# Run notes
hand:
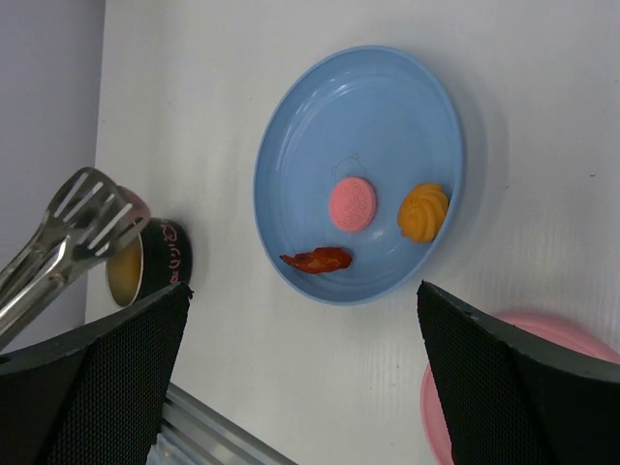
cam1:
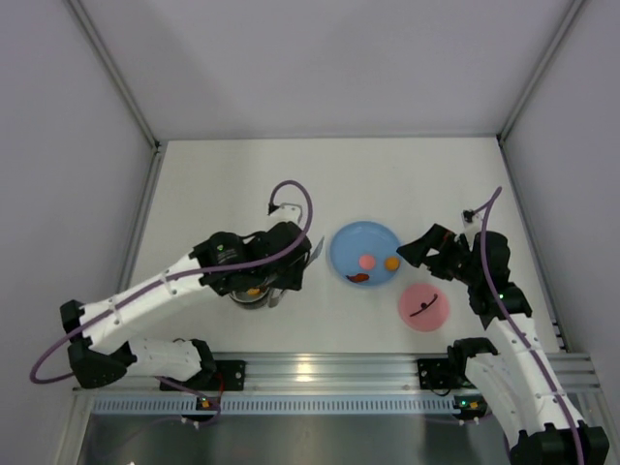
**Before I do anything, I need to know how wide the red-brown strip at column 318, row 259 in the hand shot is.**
Somewhere near 2.0 cm.

